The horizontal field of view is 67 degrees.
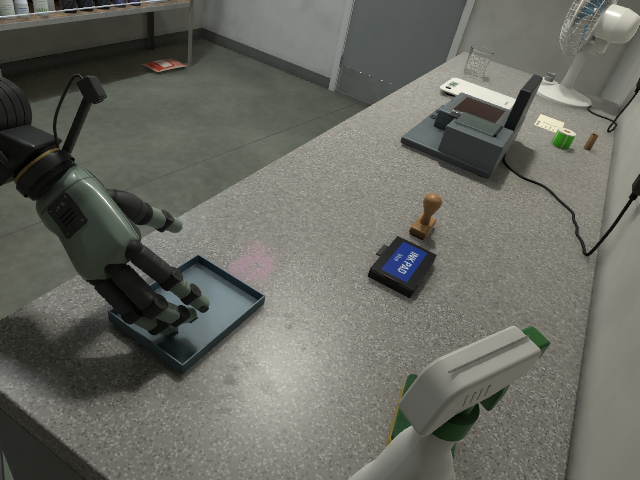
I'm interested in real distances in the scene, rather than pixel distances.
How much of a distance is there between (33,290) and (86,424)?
1502 millimetres

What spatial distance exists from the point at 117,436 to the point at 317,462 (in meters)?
0.20

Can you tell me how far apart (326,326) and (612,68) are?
3.12m

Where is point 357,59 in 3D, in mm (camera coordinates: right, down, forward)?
(288, -1387, 3721)

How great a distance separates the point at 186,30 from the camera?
4153 mm

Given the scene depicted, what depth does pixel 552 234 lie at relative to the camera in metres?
0.95

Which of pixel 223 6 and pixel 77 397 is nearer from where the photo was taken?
pixel 77 397

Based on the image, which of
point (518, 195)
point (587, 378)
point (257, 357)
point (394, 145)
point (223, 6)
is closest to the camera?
point (257, 357)

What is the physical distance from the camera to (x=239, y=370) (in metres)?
0.56

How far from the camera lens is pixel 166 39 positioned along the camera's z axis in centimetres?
398.9

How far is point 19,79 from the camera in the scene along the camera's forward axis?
3.03 metres

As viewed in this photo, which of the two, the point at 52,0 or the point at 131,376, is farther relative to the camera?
the point at 52,0

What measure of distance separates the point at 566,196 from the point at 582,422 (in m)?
0.66

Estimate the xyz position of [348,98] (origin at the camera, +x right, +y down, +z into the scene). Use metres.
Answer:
(0.228, -1.132, 3.872)

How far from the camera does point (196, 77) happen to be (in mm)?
3607

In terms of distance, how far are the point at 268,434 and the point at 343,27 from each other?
11.906 ft

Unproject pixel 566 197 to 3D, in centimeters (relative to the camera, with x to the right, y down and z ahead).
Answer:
(55.6, -9.6, 109.1)

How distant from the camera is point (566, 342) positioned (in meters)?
0.71

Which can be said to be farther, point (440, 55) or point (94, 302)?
point (440, 55)

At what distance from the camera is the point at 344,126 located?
1.16 metres

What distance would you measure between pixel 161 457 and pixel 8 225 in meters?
1.91

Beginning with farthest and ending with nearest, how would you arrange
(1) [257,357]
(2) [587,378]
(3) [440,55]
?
(3) [440,55] → (2) [587,378] → (1) [257,357]

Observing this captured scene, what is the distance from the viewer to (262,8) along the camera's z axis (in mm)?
3926
